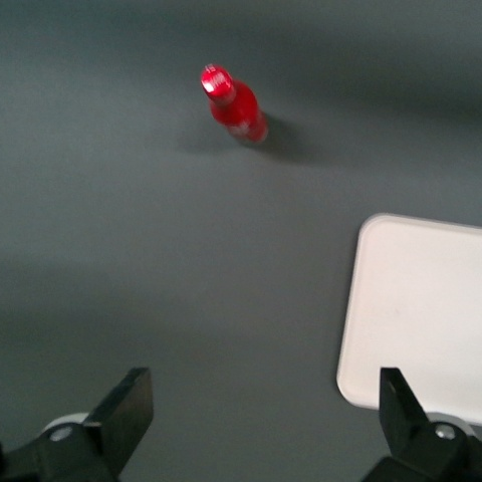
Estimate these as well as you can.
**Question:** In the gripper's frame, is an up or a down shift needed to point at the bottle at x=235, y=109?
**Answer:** You'd move up.

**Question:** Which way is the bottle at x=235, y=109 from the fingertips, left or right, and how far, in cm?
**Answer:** I'd say 4.3 centimeters left.

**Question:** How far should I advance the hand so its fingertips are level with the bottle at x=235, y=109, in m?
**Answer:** The bottle at x=235, y=109 is 0.264 meters ahead.

